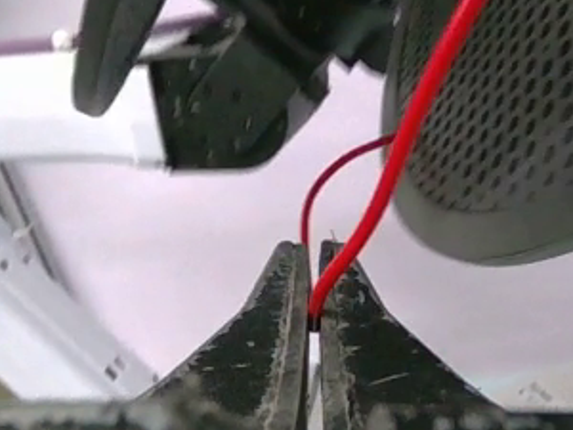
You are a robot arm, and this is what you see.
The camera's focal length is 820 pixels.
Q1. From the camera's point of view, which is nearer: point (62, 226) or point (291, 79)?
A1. Point (291, 79).

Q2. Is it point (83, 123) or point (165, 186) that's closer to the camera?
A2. Point (83, 123).

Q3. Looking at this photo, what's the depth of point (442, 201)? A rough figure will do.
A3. 138 millimetres.

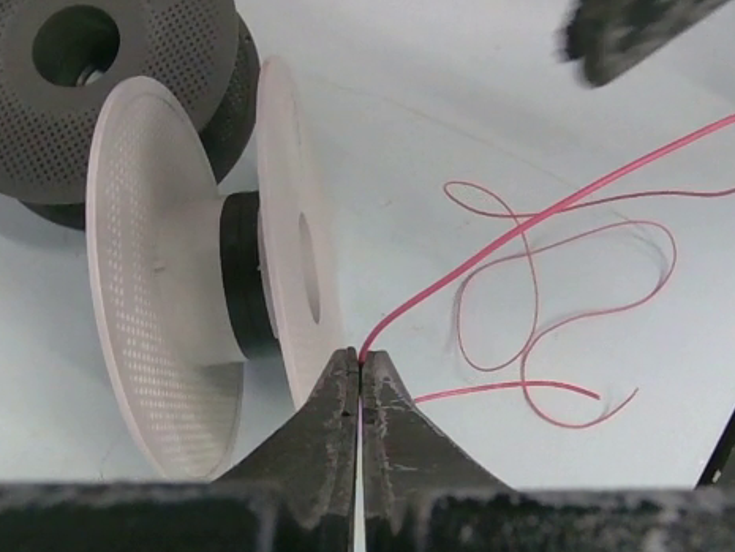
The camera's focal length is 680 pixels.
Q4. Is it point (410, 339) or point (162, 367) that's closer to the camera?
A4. Point (162, 367).

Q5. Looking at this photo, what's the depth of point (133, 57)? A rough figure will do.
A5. 402 millimetres.

